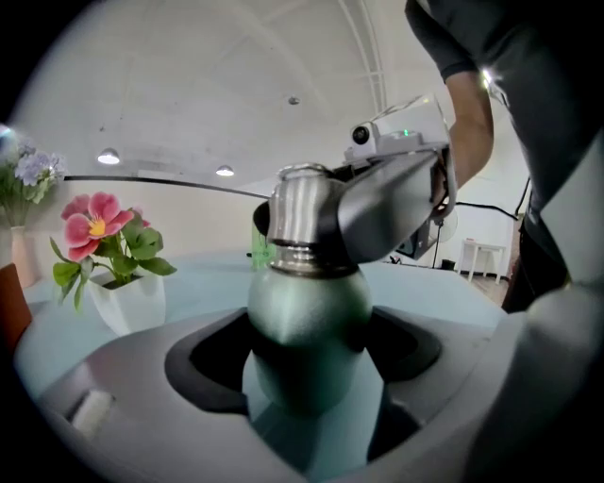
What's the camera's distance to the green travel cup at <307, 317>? 0.07 metres.
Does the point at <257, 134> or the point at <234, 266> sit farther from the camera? The point at <257, 134>.
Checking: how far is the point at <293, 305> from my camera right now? 0.07 metres.
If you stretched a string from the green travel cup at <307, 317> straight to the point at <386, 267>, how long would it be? 0.40 metres.
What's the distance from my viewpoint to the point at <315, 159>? 3.51 metres.
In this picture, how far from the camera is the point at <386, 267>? 0.38 metres.
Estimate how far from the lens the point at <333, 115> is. 2.79 metres.
